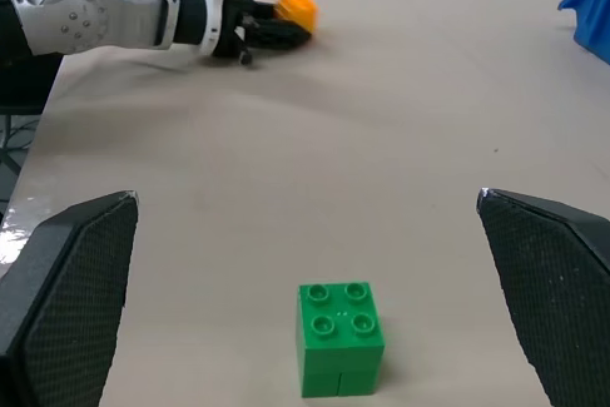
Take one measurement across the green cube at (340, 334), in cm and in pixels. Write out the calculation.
True size ≈ 4.6 cm
Edge pixels: (339, 283), (343, 396)
Size in the image = √((343 − 339)² + (396 − 283)²) = 113 px
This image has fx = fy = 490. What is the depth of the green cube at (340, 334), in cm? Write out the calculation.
Depth = focal length × true size ÷ size in the image = 490 × 4.6 ÷ 113 = 19.9 cm
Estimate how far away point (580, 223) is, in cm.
7.5
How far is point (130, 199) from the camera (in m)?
0.098
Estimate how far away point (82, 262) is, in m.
0.070
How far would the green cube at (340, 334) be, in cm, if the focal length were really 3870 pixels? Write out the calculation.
Depth = focal length × true size ÷ size in the image = 3870 × 4.6 ÷ 113 = 157.5 cm
